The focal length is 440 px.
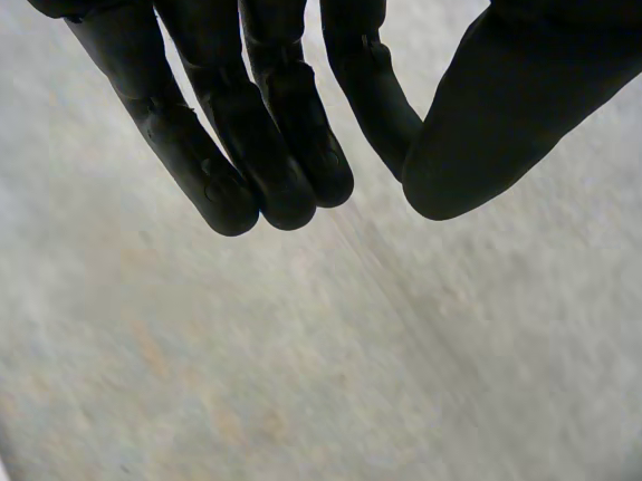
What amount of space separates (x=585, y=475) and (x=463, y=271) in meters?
0.34

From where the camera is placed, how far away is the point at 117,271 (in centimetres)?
67.5

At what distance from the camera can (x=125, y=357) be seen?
0.65 meters

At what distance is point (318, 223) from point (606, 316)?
0.49 metres

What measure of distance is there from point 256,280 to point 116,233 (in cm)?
22.8

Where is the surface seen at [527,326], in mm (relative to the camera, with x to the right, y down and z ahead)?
(327, 136, 682)

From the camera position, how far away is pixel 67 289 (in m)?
0.67

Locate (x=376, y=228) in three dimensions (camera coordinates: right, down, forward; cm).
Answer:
(9.0, -2.0, 70.7)

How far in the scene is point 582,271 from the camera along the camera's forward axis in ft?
2.32

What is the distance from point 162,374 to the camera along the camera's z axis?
65.0cm

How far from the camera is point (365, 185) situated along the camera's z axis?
72.1 cm

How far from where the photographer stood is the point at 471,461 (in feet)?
2.10

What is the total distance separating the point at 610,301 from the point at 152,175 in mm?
769

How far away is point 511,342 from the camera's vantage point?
0.68 metres

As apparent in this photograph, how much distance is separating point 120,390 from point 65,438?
0.09 m

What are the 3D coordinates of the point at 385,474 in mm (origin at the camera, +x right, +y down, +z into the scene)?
(94, 341, 635)

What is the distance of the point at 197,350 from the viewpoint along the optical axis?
0.66m

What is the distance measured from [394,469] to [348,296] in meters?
0.26
